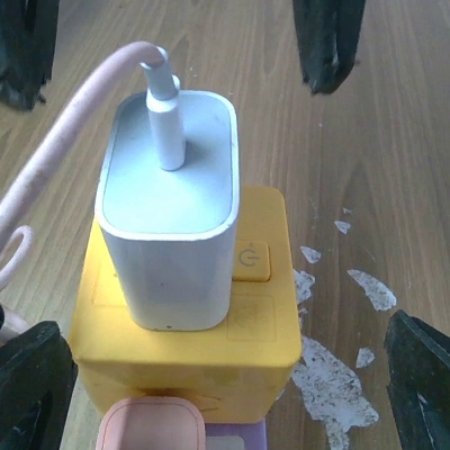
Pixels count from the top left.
Q: For the hand to aim right at the yellow socket block @ (231, 369), up or down according to its camera?
A: down
